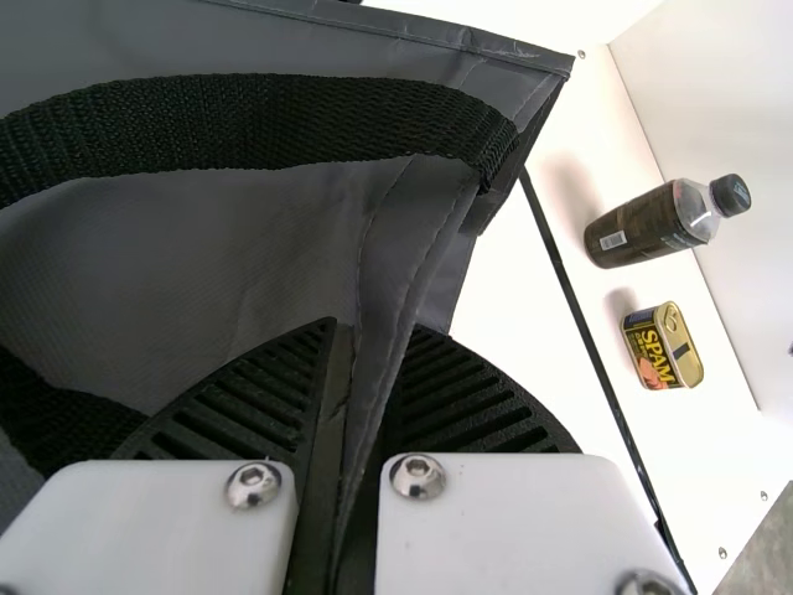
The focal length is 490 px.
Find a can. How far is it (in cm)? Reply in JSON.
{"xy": [667, 362], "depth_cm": 55.4}
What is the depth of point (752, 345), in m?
0.708
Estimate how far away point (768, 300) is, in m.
0.676
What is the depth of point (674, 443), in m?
0.586
